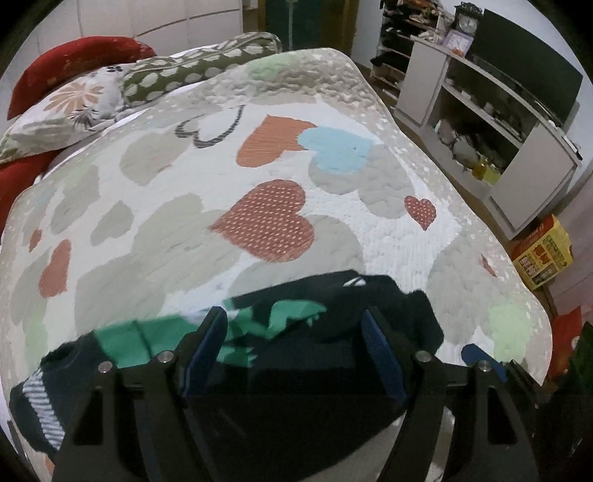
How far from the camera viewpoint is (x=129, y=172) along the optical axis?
0.803 feet

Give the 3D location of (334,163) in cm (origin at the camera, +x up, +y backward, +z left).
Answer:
(9.7, -24.2, -4.5)

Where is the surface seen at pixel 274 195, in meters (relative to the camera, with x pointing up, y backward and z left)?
(0.054, -0.223, 0.020)

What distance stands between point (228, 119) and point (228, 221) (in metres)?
0.191

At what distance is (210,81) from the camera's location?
33.1 cm

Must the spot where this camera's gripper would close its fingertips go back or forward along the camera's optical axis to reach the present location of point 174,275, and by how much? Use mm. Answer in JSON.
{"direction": "forward", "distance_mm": 49}

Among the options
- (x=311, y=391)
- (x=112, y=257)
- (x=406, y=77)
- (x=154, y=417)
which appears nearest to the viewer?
(x=154, y=417)

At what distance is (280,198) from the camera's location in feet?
0.725

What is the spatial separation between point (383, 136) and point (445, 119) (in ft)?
4.248

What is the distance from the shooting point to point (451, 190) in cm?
26.8

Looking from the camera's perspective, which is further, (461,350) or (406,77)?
(406,77)

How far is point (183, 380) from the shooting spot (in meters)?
0.060

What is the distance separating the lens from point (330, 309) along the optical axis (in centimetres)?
14.1

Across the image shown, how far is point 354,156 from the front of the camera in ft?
0.814

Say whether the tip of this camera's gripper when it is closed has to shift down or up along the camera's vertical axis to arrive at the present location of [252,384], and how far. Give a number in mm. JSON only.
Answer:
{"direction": "down", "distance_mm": 55}

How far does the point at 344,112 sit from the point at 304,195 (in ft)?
0.630

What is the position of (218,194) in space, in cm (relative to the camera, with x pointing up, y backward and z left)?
(5.8, -22.4, 7.9)

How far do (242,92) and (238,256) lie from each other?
0.323 meters

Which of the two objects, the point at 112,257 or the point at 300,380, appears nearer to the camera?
the point at 300,380

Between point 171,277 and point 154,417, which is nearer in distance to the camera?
point 154,417

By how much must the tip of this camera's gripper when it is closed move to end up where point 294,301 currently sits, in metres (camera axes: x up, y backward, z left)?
(0.002, -0.013, 0.000)

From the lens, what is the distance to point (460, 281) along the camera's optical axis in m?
0.186

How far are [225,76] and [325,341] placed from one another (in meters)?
0.446

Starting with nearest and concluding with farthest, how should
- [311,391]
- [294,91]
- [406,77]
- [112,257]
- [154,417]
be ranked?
[154,417] < [311,391] < [112,257] < [294,91] < [406,77]

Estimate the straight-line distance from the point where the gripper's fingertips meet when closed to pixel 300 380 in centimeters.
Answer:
5.1

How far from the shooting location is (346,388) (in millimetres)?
125

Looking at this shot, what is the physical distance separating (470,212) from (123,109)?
2.431ft
